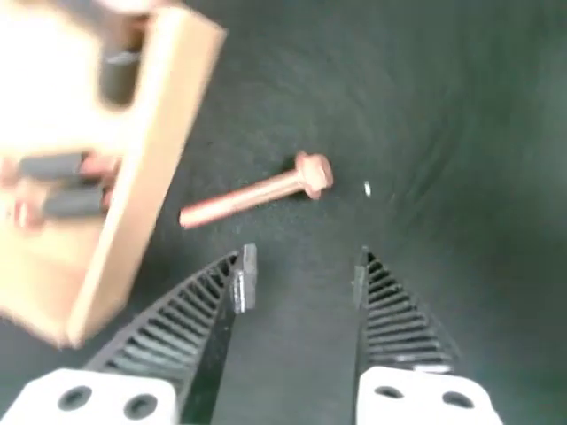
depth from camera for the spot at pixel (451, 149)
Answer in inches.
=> ~6.6 inches.
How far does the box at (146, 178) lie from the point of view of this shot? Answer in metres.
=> ~0.170 metres.
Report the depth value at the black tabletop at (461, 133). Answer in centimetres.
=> ~16.5 centimetres.
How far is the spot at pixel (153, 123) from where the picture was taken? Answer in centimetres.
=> ~15.2 centimetres.
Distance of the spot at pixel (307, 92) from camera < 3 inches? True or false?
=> False.
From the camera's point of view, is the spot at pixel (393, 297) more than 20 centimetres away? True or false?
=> False.
